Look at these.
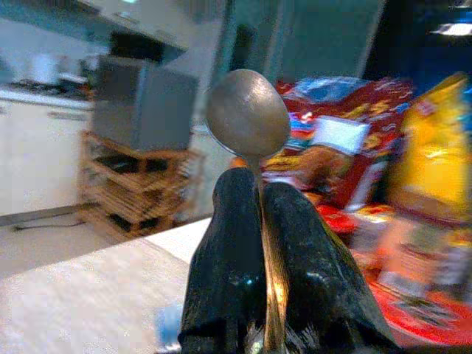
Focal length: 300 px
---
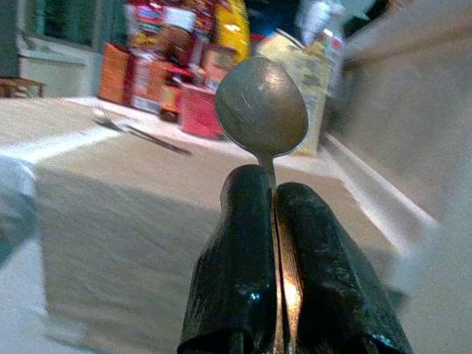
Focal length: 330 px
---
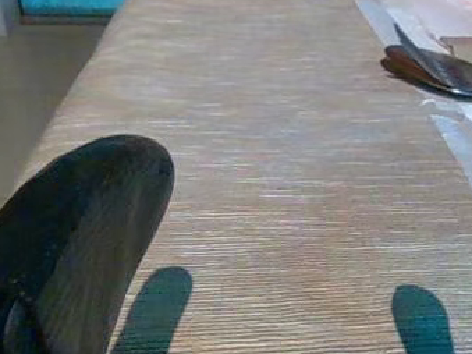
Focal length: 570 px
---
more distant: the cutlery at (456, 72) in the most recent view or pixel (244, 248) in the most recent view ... the cutlery at (456, 72) in the most recent view
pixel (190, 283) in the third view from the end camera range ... 6.5 centimetres
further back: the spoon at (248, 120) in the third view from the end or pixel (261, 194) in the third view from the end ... the spoon at (248, 120) in the third view from the end
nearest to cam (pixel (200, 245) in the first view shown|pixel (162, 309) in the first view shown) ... pixel (200, 245) in the first view shown
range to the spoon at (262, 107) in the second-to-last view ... 12.5 centimetres
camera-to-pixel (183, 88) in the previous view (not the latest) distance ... 55.8 centimetres
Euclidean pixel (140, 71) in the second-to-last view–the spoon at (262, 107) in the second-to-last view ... 61.4 centimetres
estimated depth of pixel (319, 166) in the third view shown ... 23.0 centimetres
